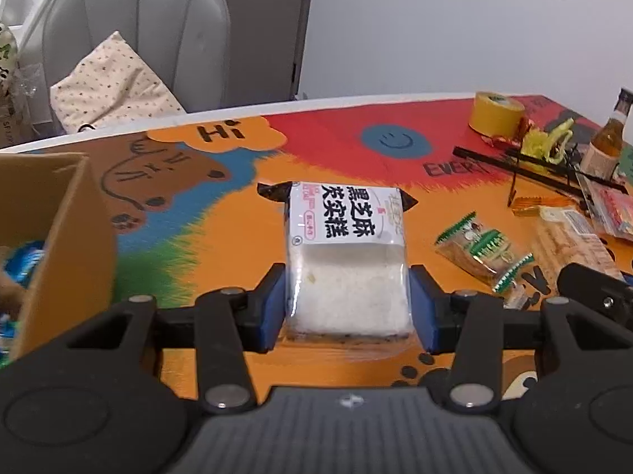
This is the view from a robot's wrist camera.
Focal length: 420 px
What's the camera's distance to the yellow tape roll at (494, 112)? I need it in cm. 59.1 centimeters.
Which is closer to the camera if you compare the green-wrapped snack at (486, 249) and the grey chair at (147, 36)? The green-wrapped snack.
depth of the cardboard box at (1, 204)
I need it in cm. 22.0 centimeters.
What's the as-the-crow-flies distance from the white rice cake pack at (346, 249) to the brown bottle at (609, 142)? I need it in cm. 52.8 centimeters.
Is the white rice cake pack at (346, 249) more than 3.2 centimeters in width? Yes.
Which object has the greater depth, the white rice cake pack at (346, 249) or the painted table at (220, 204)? The painted table.
